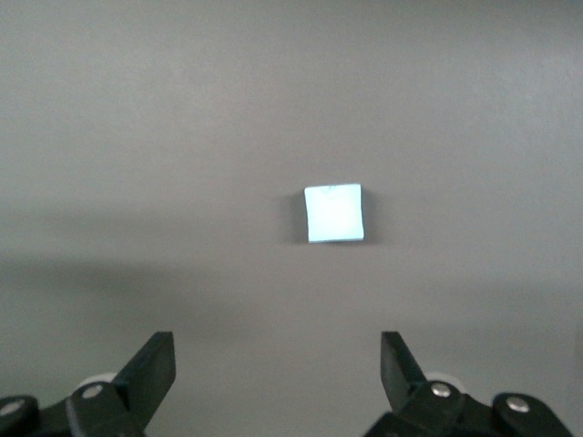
Give me the width of the light blue block, please.
A. 0.060 meters
B. 0.111 meters
A
